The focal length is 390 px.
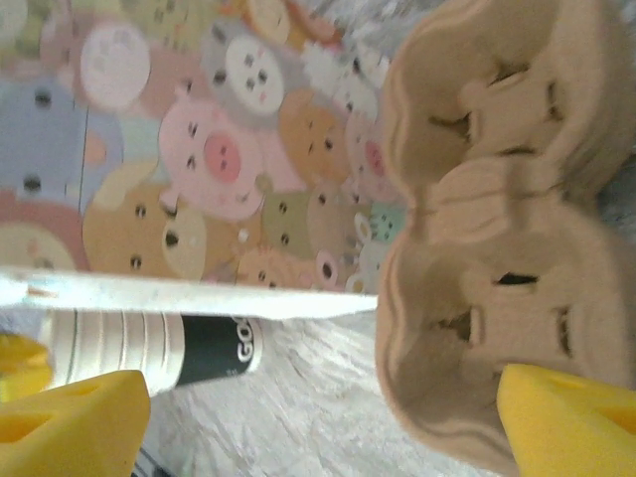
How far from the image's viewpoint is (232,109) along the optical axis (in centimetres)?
20.6

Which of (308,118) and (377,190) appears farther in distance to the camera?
(377,190)

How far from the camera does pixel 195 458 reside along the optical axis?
513 mm

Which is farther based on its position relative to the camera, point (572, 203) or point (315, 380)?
point (315, 380)

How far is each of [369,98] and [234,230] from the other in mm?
173

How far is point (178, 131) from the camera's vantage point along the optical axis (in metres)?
0.18

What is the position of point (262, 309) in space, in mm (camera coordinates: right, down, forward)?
(-41, 51, 280)

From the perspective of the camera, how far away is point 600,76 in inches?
5.33

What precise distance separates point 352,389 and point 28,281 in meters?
0.24

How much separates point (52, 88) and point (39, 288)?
9.6cm

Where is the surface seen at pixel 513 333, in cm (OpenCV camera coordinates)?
(9.3, 4.5, 18.4)

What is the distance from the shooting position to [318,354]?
13.94 inches

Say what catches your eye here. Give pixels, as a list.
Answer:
- black band (214, 348)

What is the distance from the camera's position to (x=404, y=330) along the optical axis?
0.613ft

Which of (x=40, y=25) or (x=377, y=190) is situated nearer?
(x=40, y=25)

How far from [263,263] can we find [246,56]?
123mm

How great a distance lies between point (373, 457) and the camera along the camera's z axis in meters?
0.29

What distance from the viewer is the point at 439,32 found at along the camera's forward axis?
0.20 meters
